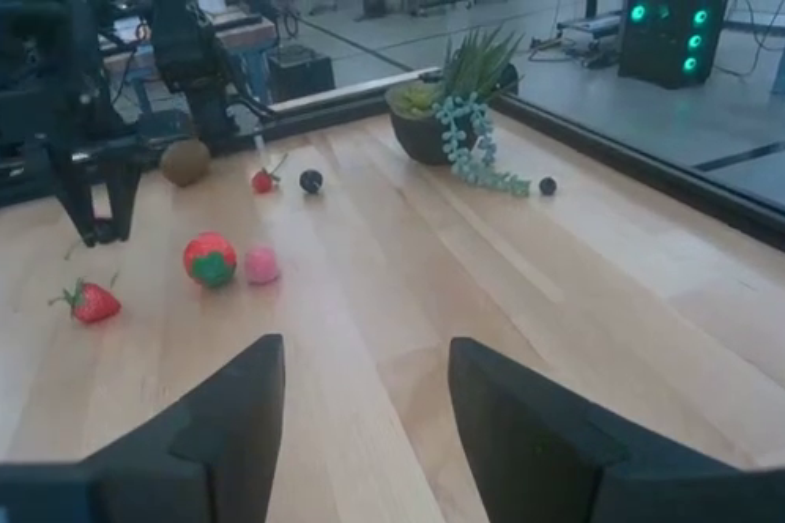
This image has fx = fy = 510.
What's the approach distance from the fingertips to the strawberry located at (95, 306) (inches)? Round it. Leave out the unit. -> 11
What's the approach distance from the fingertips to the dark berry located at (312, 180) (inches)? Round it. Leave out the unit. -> 17
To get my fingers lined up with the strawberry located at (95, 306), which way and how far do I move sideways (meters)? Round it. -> 0.19 to the left
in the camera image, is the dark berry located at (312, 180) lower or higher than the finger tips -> higher
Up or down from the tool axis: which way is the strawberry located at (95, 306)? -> down
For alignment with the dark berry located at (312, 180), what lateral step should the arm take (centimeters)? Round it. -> 2 to the left
